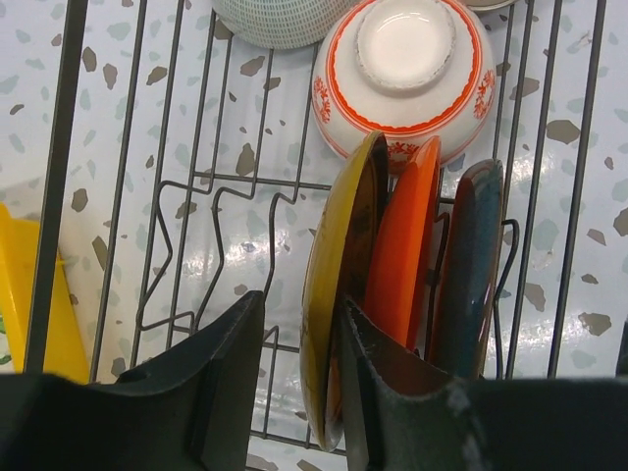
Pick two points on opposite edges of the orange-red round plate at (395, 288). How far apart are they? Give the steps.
Real span ≈ 1.8 cm
Edges: (378, 236), (428, 244)
Span in the image = √((428 - 378)² + (244 - 236)²) = 51 px
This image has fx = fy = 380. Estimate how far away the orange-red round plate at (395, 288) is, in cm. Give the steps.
Distance = focal length × real span / span in the image = 380 × 1.8 / 51 = 13.4 cm
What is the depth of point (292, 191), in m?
0.277
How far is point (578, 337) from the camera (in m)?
0.248
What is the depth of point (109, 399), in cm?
4.1
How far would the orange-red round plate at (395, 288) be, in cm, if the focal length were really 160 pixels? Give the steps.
Distance = focal length × real span / span in the image = 160 × 1.8 / 51 = 5.6 cm
